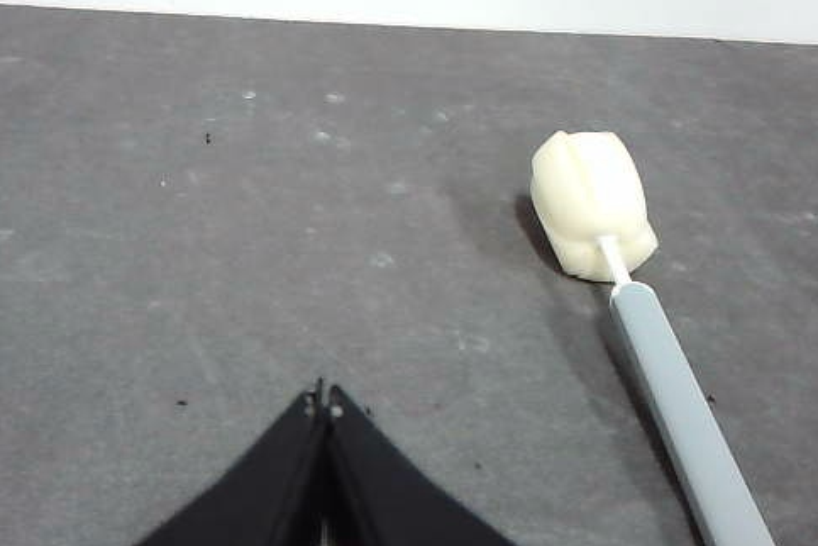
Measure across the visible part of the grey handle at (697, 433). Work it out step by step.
Real size ≈ 2.0 cm
Endpoints: (668, 447), (717, 424)
Apparent size = √((717 − 668)² + (447 − 424)²) = 54 px
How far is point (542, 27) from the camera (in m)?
0.75
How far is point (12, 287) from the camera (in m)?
0.34
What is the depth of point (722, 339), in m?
0.36
